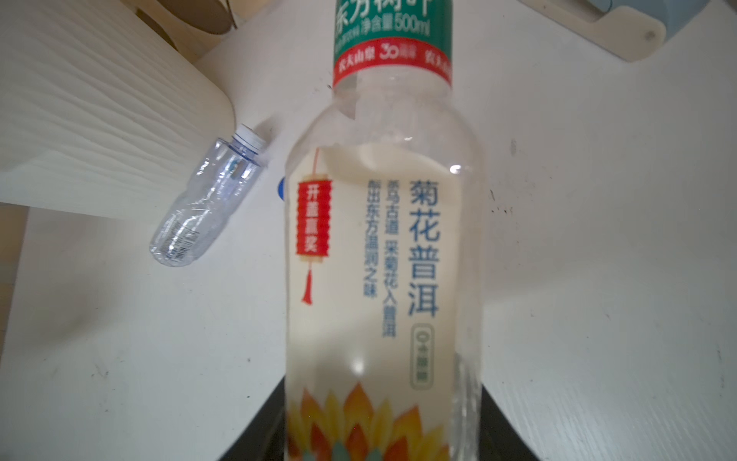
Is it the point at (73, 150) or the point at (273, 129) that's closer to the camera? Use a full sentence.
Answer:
Checking the point at (73, 150) against the point at (273, 129), the one with less depth is the point at (73, 150).
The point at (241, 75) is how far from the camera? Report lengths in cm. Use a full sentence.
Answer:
The camera sees the point at (241, 75) at a depth of 39.8cm.
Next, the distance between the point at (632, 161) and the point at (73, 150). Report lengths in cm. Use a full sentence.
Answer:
A string stretched from the point at (632, 161) to the point at (73, 150) would measure 47.1cm.
